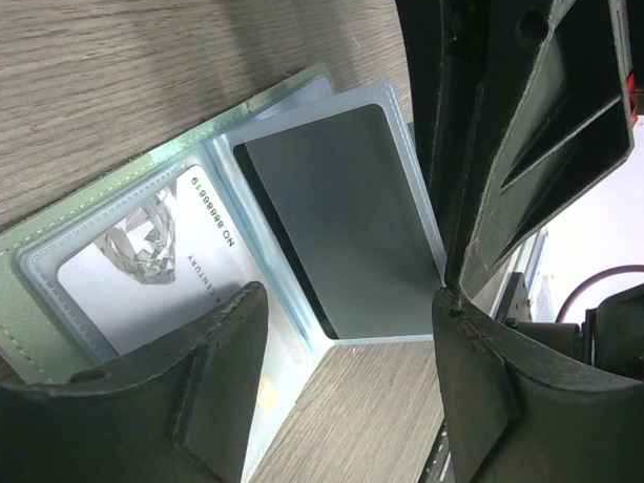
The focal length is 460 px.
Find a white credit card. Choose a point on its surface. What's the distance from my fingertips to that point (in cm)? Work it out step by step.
Where the fingertips would meet: pixel (348, 296), depth ~ 14.9 cm
White credit card: pixel (165, 265), depth ~ 12.4 cm
Forward = object depth - fingertip depth = 12.4 - 14.9 = -2.5 cm
Right of the fingertips ~ -5.0 cm
Down from the fingertips ~ -1.2 cm
Distance = sqrt(forward**2 + right**2 + down**2) = sqrt((-2.5)**2 + (-5.0)**2 + (-1.2)**2) = 5.7 cm
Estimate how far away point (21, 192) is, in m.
0.10
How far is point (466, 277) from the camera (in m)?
0.14
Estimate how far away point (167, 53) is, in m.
0.14
